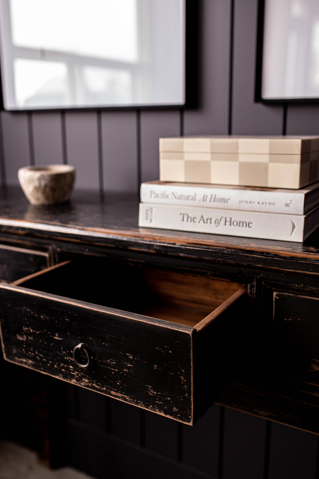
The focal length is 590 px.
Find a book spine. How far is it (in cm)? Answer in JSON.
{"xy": [223, 222], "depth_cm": 90.8}
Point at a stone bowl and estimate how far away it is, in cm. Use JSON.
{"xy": [47, 183], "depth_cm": 113.6}
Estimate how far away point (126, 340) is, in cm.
81.7
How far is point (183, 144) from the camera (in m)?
0.963
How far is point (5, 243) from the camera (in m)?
1.104
